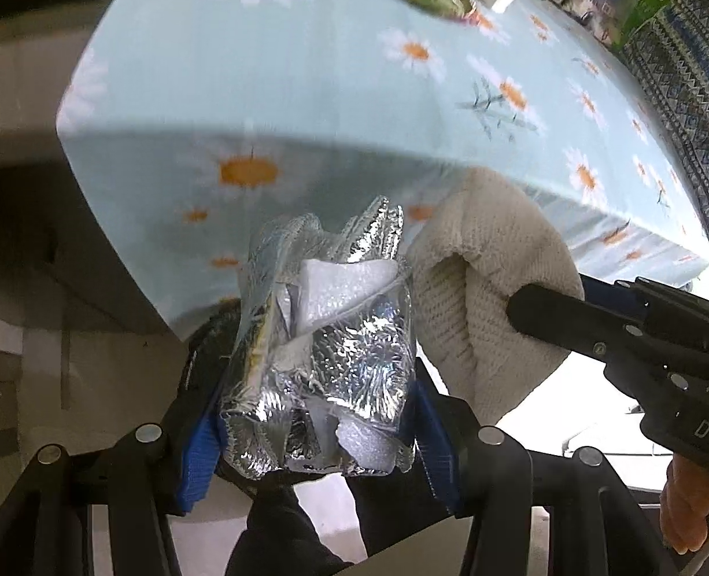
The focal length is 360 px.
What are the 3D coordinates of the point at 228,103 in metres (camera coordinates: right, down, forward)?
(-0.046, -0.069, 0.115)

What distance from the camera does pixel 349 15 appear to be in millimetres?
155

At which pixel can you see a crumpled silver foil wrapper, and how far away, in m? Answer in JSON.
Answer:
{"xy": [321, 336], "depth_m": 0.086}

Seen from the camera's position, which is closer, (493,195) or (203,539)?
(493,195)

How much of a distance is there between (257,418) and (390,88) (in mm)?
147

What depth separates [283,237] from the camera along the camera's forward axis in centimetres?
10.1

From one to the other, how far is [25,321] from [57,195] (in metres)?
0.877

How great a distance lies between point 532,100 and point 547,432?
142.8 cm

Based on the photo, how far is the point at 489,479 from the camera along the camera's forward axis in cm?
6.5

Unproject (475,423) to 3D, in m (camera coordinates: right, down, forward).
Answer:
(0.031, 0.034, 0.083)

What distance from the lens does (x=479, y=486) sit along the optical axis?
0.064 meters

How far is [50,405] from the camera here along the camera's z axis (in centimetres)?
63.7

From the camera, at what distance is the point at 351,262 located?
0.312 feet

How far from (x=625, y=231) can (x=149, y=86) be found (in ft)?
1.136

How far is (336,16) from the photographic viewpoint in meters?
0.151

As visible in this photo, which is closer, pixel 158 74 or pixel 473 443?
pixel 473 443

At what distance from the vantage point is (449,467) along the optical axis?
7.2 centimetres

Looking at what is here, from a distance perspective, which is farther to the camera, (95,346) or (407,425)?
(95,346)
